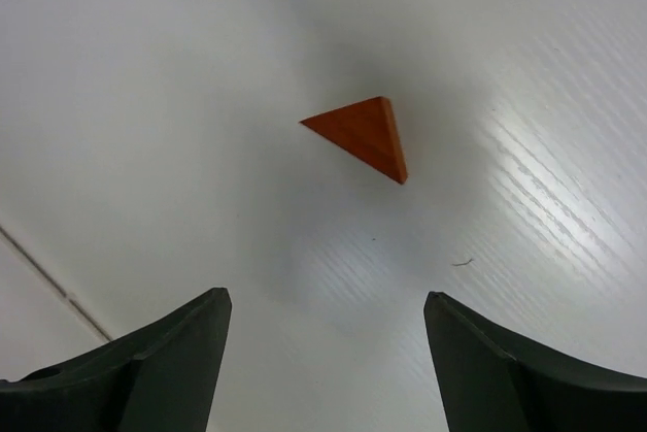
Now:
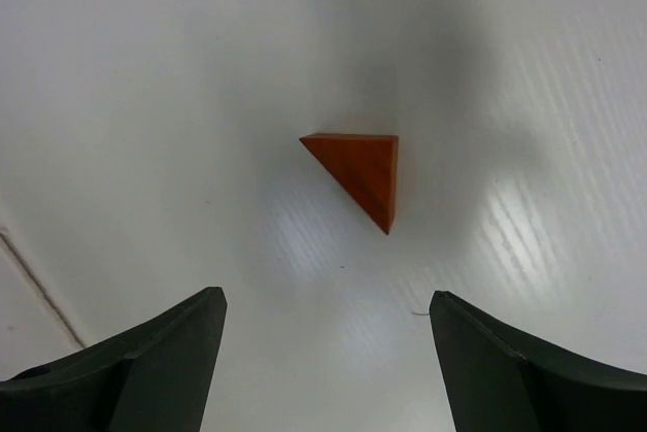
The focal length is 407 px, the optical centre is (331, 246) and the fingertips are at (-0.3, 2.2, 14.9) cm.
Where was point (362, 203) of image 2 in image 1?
[370, 160]
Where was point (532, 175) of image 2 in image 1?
[524, 94]
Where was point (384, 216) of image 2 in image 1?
[394, 167]
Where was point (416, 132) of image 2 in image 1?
[403, 90]
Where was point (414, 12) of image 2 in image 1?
out of view
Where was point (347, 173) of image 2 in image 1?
[349, 136]
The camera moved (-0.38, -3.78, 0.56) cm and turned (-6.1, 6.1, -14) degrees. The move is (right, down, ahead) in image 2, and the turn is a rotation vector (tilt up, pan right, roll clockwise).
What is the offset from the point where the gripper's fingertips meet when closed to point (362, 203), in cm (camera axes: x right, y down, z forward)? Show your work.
In image 1: (370, 160)
Lens distortion: small
With the camera's turn undone = (370, 160) rotated by (6.1, -6.1, 14) degrees = (353, 122)
Parallax in y = 122 - 203 = -81 px
Pixels from centre = 122 - 246 = -124 px
Depth = (focal length * move down - pixels from centre * move ahead) / parallax = (407 * (-3.78) - (-124) * 0.56) / (-81) = (-1538.46 - (-69.44)) / (-81) = -1469.02 / (-81) = 18.1 cm
Right of the camera = (x - centre x) * depth / focal length = (362 - 331) * 18.1 / 407 = 1.4 cm
Down from the camera = (y - centre y) * depth / focal length = (203 - 246) * 18.1 / 407 = -1.9 cm
Offset = (right, down, depth) - fingertips = (1.4, -1.9, 18.1) - (-0.3, 2.2, 14.9) = (1.7, -4.1, 3.2) cm
Is that point where the fingertips would close? no
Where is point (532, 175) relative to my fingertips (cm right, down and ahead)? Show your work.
In image 1: (524, 94)
Lens distortion: small
With the camera's turn undone = (524, 94) rotated by (6.1, -6.1, 14) degrees = (515, 98)
Parallax in y = 98 - 175 = -77 px
Pixels from centre = 98 - 246 = -148 px
Depth = (focal length * move down - pixels from centre * move ahead) / parallax = (407 * (-3.78) - (-148) * 0.56) / (-77) = (-1538.46 - (-82.88)) / (-77) = -1455.58 / (-77) = 18.9 cm
Right of the camera = (x - centre x) * depth / focal length = (532 - 331) * 18.9 / 407 = 9.3 cm
Down from the camera = (y - centre y) * depth / focal length = (175 - 246) * 18.9 / 407 = -3.3 cm
Offset = (right, down, depth) - fingertips = (9.3, -3.3, 18.9) - (-0.3, 2.2, 14.9) = (9.6, -5.5, 4.0) cm
Is that point where the fingertips would close? no
